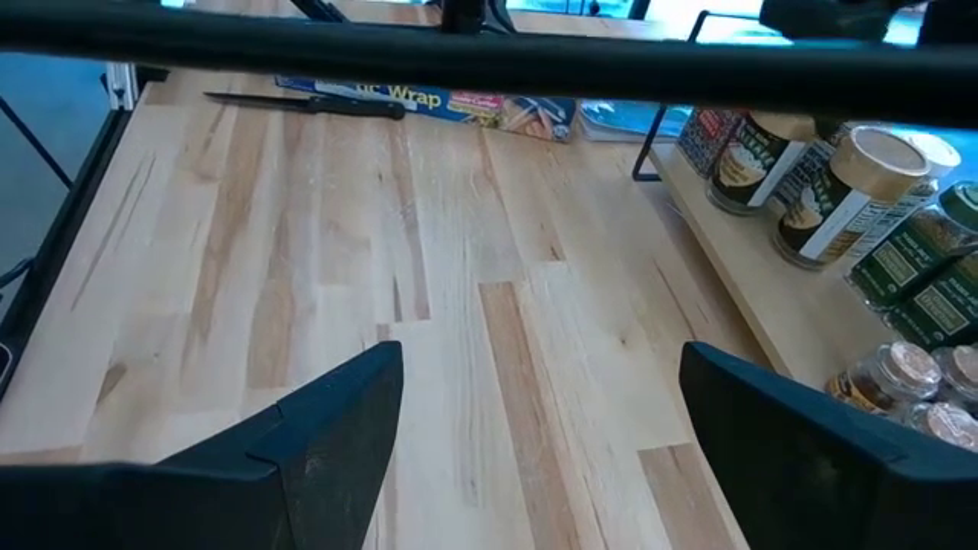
To tow the white-lidded spice jar at (772, 136) over to the green-lidded jar at (935, 236), which way should the robot drag it, left or right?
[a] right [b] left
[a] right
Pulling the green-lidded jar at (935, 236) to centre it in the picture: is the trailing edge its left or right side?
[a] right [b] left
[a] right
